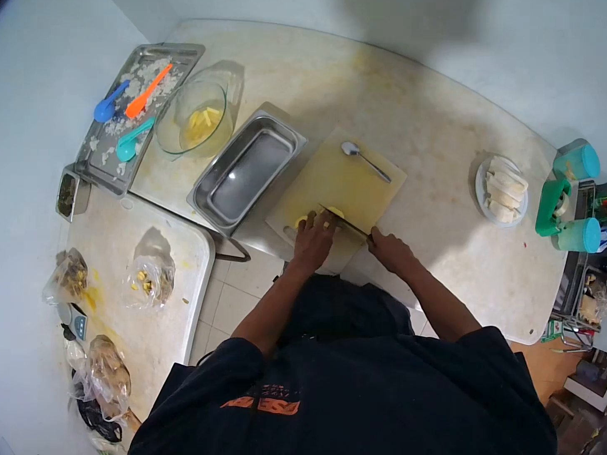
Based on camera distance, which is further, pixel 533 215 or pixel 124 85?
pixel 124 85

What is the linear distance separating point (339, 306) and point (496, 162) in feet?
2.093

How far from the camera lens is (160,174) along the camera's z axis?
728mm

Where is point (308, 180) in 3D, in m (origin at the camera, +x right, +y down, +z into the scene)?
(0.013, -0.126, 0.684)

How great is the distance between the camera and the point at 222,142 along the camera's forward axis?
72.5cm

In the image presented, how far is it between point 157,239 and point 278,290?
1.626 feet

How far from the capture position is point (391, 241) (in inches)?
23.03

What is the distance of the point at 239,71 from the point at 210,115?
0.673ft

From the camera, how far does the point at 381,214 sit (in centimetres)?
66.5

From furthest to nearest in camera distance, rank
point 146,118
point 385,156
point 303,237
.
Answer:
1. point 146,118
2. point 385,156
3. point 303,237

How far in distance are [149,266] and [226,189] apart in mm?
322

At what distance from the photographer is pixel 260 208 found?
0.687m

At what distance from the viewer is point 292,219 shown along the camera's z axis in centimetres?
68.4

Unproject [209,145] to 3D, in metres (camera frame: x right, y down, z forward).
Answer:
(-0.291, -0.251, 0.722)

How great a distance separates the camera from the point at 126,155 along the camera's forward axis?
0.723 metres

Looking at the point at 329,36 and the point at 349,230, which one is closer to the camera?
the point at 349,230

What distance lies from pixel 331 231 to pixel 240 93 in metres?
0.532

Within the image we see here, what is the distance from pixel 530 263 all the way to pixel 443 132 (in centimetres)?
52.6

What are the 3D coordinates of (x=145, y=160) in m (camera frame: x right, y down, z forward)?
(-0.537, -0.230, 0.728)

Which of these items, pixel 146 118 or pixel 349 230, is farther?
pixel 146 118

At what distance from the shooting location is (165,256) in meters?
0.703

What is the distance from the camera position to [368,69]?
69.0cm

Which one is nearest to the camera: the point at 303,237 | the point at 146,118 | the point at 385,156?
the point at 303,237
